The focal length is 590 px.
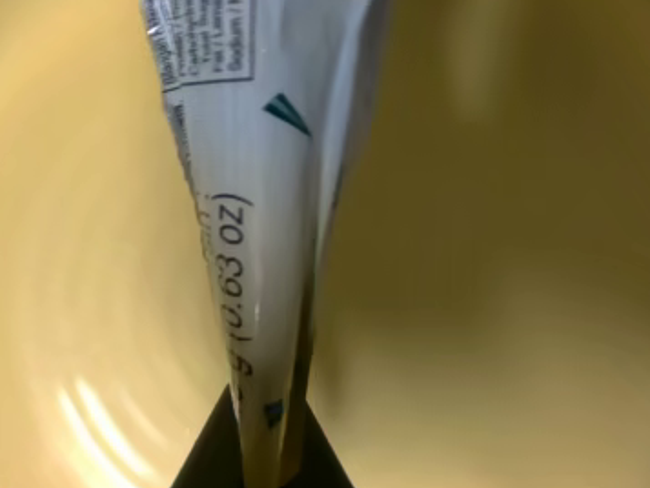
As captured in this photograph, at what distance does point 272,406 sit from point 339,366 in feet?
0.186

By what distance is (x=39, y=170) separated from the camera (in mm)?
123

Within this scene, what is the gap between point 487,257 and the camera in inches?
5.19

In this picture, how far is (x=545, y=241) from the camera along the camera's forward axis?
0.132 m

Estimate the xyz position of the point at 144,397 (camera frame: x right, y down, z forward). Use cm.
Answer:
(-4.1, 3.5, 13.2)

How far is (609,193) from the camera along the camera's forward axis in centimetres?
13.2

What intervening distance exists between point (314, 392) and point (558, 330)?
5.4cm

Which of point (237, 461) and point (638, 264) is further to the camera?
point (638, 264)

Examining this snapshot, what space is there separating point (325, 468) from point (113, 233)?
8.0cm

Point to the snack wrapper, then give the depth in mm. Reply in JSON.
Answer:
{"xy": [255, 162], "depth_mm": 75}

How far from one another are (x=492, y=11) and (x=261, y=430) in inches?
3.90

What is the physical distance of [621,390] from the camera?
135mm

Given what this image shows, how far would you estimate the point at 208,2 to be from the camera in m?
0.073

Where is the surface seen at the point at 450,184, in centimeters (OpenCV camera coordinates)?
(2.6, -1.3, 13.0)

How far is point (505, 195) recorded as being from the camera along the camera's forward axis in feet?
0.430

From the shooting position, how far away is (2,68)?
11.7cm

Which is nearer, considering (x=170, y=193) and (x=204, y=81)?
(x=204, y=81)

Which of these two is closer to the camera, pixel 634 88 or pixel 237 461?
pixel 237 461
